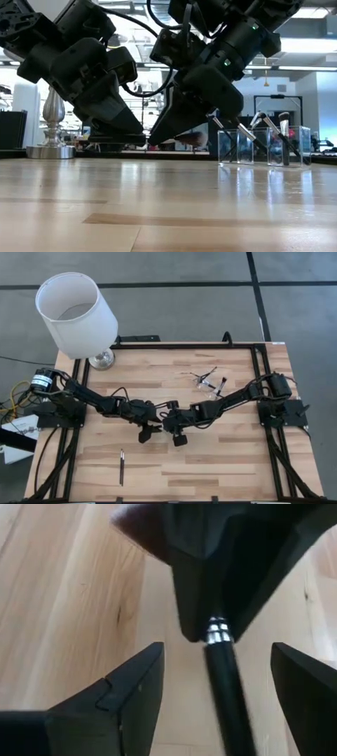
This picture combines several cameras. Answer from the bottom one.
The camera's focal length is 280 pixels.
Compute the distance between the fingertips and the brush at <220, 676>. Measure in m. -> about 0.014 meters
